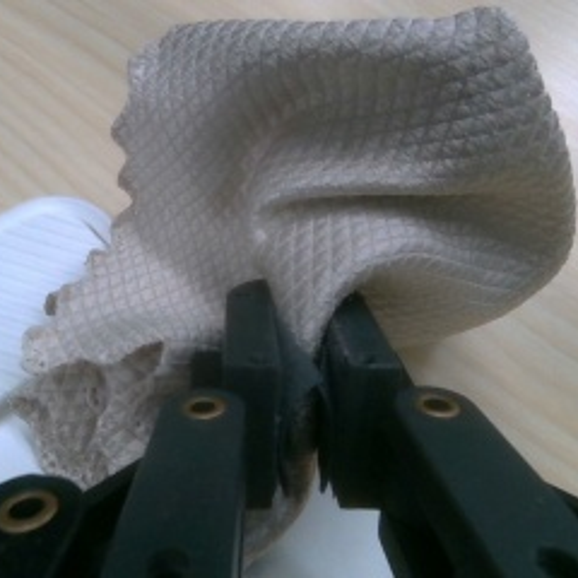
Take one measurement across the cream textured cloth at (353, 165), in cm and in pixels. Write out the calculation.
True span ≈ 8.7 cm
Edges: (86, 275), (543, 87)
Span in pixels = √((543 − 86)² + (275 − 87)²) = 494 px
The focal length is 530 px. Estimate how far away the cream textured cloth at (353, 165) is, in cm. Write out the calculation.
Distance = focal length × true span ÷ span in pixels = 530 × 8.7 ÷ 494 = 9.3 cm
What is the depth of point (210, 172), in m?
0.095
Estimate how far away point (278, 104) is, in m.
0.086
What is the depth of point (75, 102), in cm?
18.3
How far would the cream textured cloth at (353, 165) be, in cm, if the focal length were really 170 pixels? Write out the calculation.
Distance = focal length × true span ÷ span in pixels = 170 × 8.7 ÷ 494 = 3.0 cm
